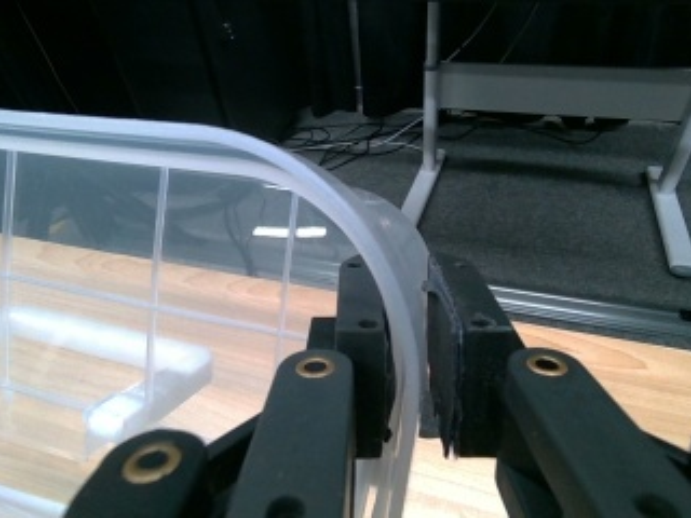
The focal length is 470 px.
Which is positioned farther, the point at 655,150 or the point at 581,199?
the point at 655,150

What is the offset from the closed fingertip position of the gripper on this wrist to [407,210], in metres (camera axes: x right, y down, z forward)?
(0.183, -0.161, 1.376)

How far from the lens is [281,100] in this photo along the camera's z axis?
184.9cm

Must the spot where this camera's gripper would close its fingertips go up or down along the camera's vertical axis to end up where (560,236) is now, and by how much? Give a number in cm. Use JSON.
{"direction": "up", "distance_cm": 7.5}

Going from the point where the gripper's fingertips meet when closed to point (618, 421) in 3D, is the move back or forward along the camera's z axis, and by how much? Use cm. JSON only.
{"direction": "back", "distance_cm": 5.6}

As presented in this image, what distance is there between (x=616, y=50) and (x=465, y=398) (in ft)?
6.147

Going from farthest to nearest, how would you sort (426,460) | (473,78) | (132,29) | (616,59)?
(616,59) → (473,78) → (132,29) → (426,460)

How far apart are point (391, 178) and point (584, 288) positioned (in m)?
0.759

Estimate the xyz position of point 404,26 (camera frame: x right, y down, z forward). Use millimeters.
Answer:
(224, -872, 1748)

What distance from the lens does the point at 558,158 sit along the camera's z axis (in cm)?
167.9

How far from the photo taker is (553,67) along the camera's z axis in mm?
1363

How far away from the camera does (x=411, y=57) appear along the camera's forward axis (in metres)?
1.828

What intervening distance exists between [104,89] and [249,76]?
1.452 ft

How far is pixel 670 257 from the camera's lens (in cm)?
122.9

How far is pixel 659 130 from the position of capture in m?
1.734

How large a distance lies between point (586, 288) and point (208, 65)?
3.938 feet

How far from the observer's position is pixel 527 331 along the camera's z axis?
0.345 meters

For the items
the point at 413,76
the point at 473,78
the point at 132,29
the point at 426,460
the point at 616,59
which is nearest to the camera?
the point at 426,460

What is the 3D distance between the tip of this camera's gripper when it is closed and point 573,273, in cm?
131.5

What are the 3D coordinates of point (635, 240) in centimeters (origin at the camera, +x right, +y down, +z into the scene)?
(85.4, -5.4, 133.7)

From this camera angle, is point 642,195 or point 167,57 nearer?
point 167,57

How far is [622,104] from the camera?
1.348 metres

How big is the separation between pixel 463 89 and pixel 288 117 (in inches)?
30.58

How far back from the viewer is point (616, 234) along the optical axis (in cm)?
136.5

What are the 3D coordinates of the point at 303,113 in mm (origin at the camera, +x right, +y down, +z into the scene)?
(-185, -647, 2092)

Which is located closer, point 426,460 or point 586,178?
point 426,460

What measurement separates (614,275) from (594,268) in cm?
5.1
